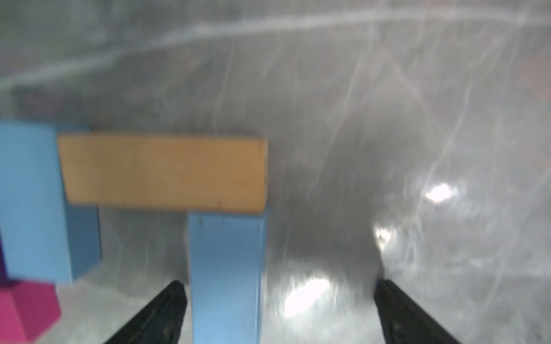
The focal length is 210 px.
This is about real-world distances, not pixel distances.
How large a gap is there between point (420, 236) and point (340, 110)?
62mm

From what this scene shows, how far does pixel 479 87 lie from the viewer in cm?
8.1

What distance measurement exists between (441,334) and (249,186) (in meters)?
0.073

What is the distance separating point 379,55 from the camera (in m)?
0.080

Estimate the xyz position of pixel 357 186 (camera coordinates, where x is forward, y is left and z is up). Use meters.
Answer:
(0.091, -0.034, -0.006)

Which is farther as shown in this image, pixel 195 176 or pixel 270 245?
pixel 270 245

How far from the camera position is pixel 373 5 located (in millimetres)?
77

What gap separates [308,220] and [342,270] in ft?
0.092

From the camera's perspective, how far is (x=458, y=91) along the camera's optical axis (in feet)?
0.269

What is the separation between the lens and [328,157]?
88mm

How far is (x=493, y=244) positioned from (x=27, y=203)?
0.192 meters

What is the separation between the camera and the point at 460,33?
0.078 meters

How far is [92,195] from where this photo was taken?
0.257 feet

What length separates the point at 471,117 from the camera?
3.29 inches

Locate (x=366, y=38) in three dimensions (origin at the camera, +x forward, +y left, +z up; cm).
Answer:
(7.9, -3.3, 4.5)

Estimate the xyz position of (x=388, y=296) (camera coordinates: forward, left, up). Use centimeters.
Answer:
(8.7, -4.5, -4.7)

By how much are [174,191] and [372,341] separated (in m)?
0.114

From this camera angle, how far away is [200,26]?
0.080m

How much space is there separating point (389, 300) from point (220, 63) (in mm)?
110
